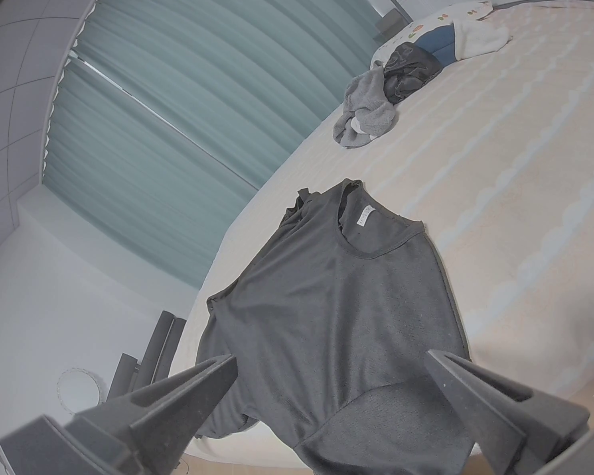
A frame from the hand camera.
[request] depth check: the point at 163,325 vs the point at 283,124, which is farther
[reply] the point at 163,325
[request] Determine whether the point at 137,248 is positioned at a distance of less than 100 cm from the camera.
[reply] nope
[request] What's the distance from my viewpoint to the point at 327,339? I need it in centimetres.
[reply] 19.6 cm
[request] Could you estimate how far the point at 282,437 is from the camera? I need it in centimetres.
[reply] 16.2 cm
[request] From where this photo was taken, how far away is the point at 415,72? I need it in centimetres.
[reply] 37.4 cm
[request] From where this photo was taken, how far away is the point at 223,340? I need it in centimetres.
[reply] 42.4 cm
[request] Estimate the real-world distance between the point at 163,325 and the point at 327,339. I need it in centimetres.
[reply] 251.7 cm
